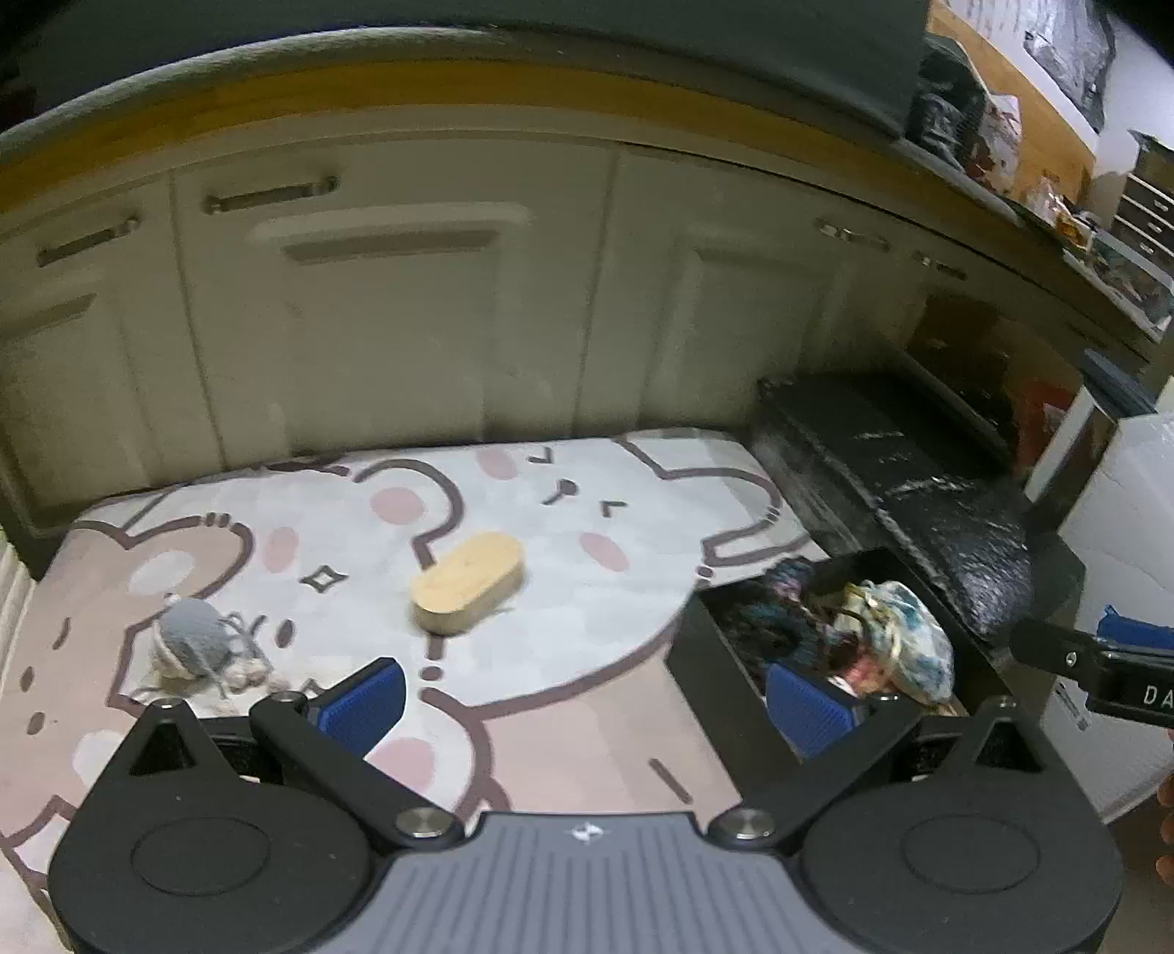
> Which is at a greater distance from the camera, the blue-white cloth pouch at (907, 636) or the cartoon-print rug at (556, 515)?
The cartoon-print rug.
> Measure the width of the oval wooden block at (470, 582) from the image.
52 mm.
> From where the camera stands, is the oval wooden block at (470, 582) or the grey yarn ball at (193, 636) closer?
The grey yarn ball.
